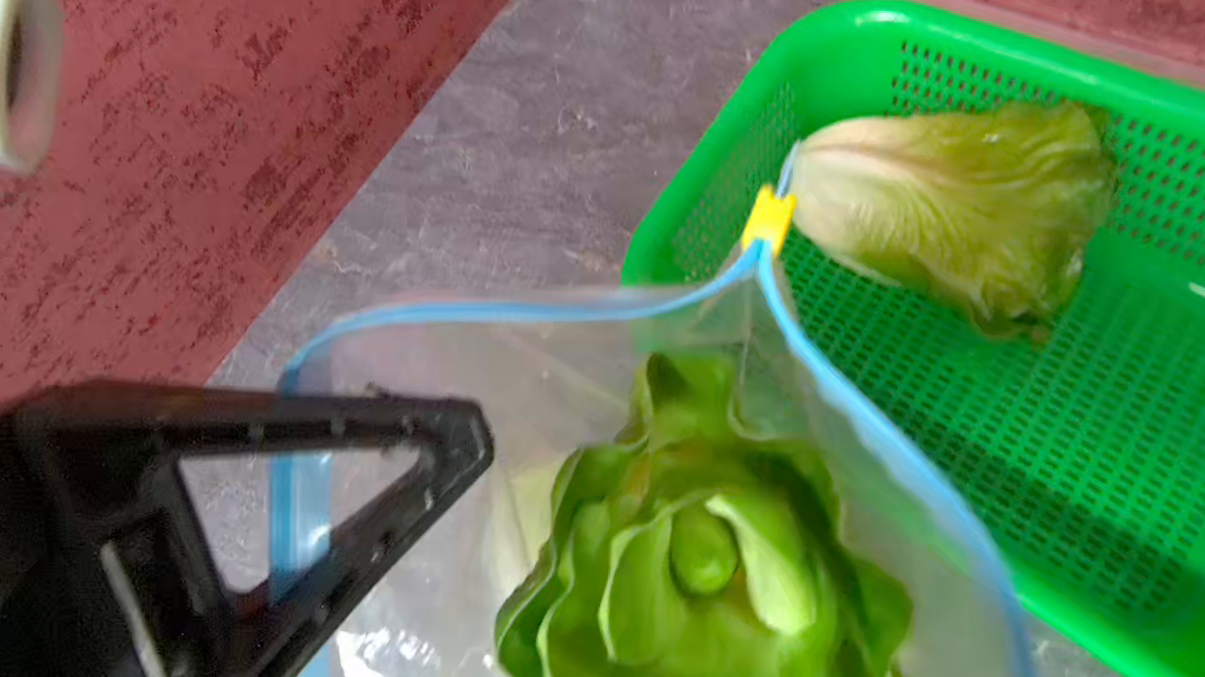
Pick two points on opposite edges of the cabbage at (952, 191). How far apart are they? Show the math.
True size ≈ 10.7 cm
Edges: (950, 113), (955, 308)
Apparent size = √((955 - 950)² + (308 - 113)²) = 195 px
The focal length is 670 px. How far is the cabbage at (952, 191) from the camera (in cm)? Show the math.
Distance from the camera = focal length · true size / apparent size = 670 · 10.7 / 195 = 36.8 cm
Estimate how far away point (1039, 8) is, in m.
0.511
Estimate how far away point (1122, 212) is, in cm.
39.9
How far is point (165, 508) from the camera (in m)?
0.113
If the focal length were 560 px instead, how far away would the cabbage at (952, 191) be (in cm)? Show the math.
Distance from the camera = focal length · true size / apparent size = 560 · 10.7 / 195 = 30.7 cm
